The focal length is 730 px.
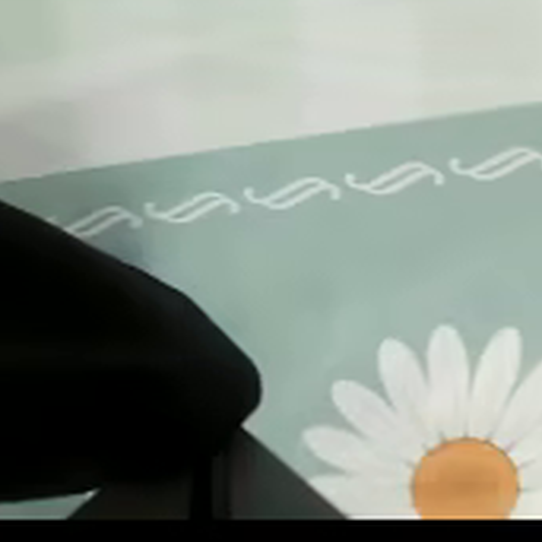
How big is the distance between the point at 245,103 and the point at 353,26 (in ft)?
0.144

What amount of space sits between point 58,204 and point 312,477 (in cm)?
13.8

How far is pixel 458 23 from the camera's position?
0.254 metres

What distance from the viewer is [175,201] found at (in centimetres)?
26.0

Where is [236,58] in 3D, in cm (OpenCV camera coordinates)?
(-1.2, -7.4, 25.5)

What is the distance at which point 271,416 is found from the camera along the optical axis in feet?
0.885

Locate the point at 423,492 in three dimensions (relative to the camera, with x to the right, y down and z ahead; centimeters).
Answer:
(5.6, 8.2, 27.4)

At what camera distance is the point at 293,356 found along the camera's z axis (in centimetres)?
26.8

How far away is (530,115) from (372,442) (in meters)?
0.126

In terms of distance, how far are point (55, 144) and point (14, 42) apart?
3.8 centimetres

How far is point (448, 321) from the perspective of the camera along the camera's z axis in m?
0.265

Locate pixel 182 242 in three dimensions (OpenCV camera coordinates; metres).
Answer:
(-0.032, -0.010, 0.262)

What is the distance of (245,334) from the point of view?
0.267m

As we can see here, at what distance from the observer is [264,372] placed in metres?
0.269

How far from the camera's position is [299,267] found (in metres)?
0.262

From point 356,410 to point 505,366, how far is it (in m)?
0.055

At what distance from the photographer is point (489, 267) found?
0.862 ft

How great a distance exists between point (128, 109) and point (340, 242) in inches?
3.50
